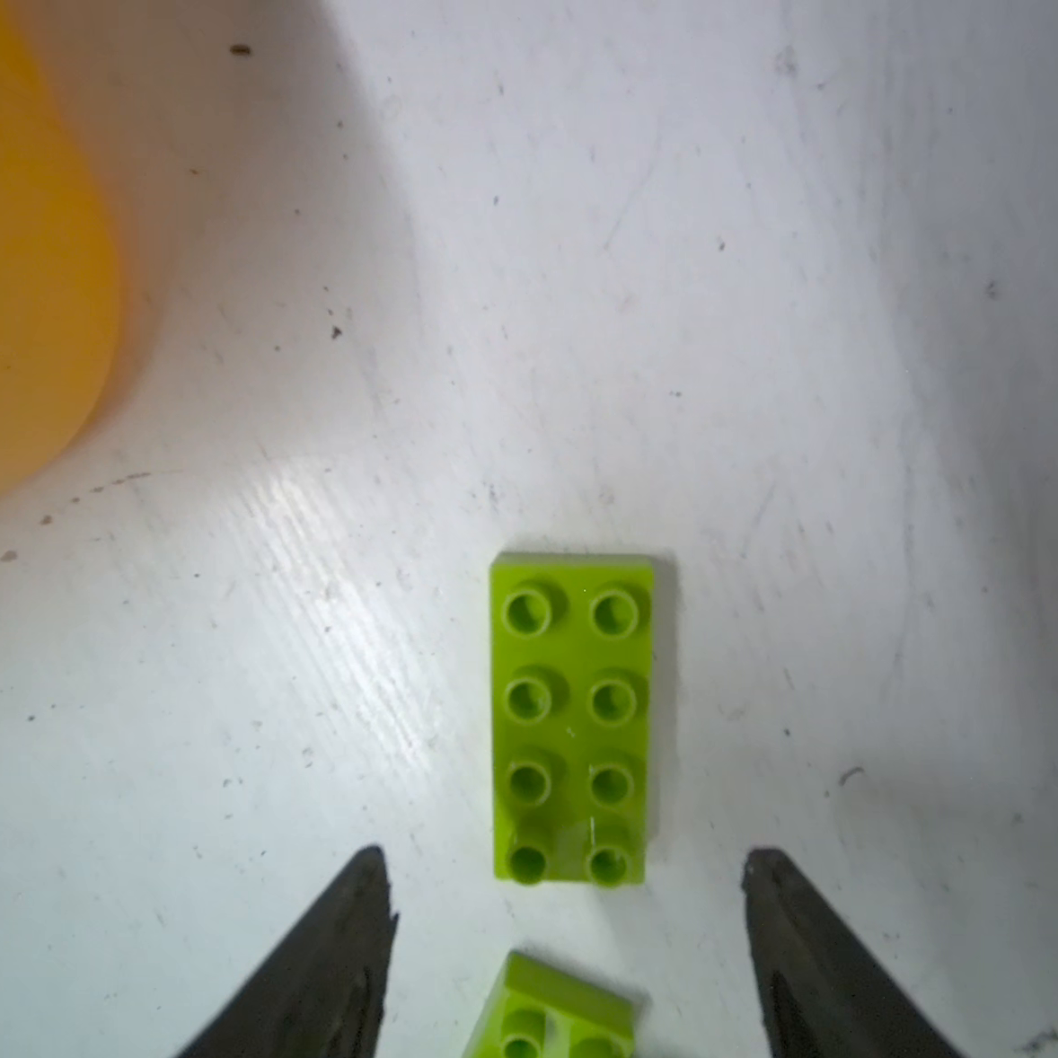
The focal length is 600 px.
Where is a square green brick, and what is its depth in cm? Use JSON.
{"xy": [552, 1027], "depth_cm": 13.4}
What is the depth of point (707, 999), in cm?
14.3
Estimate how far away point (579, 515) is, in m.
0.125
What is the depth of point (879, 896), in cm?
13.6
